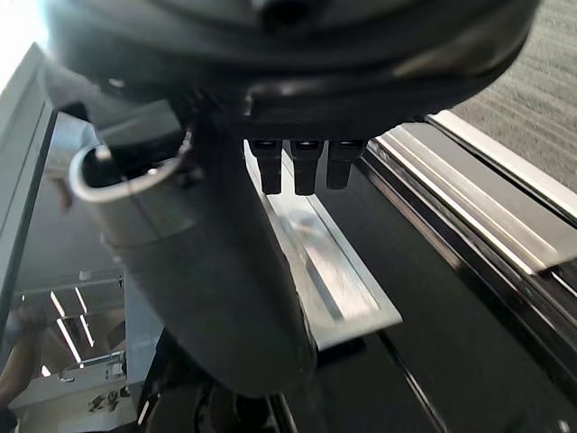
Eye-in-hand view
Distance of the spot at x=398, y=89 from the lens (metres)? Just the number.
0.052
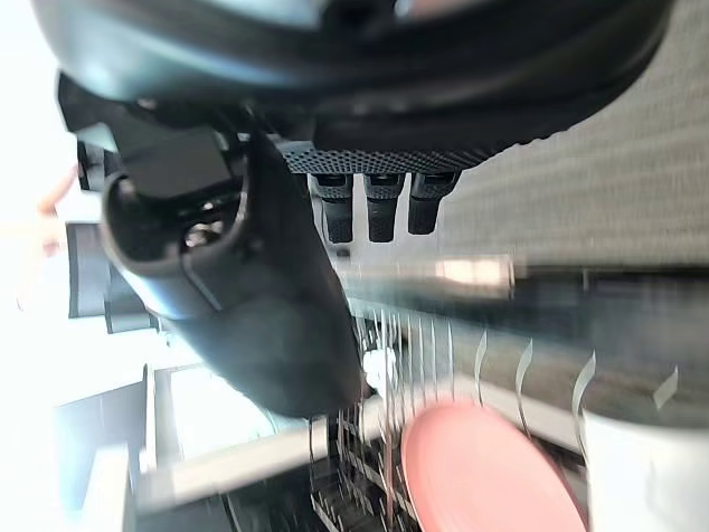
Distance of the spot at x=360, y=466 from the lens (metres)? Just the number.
0.513
